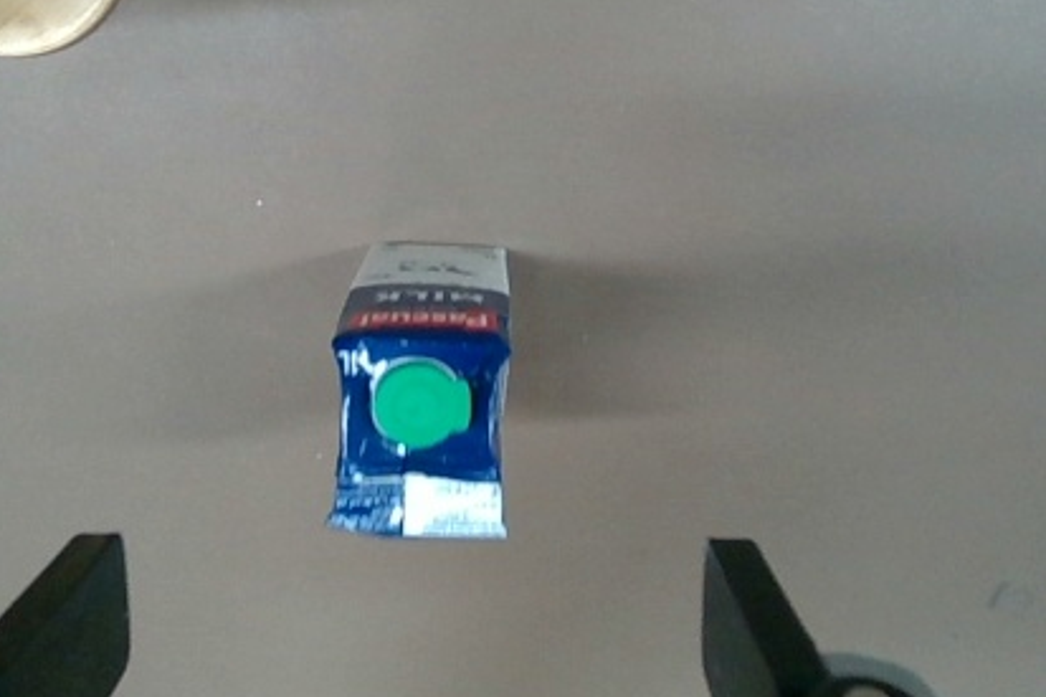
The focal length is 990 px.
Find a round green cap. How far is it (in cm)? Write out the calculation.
Pixel: (421, 399)
Edges: (373, 402), (469, 402)
Size in pixels = 469 - 373 = 96 px
Actual size ≈ 3.5 cm
Depth = focal length · actual size / size in pixels = 990 · 3.5 / 96 = 36.1 cm
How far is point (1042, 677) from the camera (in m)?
0.609
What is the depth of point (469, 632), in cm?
59.8
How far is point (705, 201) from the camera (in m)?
0.551
